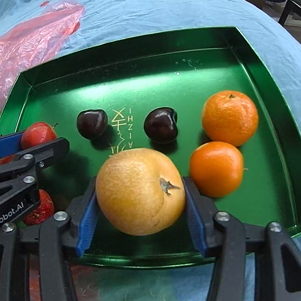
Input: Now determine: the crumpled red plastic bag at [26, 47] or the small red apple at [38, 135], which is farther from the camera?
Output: The crumpled red plastic bag.
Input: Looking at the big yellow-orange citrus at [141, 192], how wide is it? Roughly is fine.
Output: That'd be about 0.05 meters.
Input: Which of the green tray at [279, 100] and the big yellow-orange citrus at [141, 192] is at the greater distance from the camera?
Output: It would be the green tray.
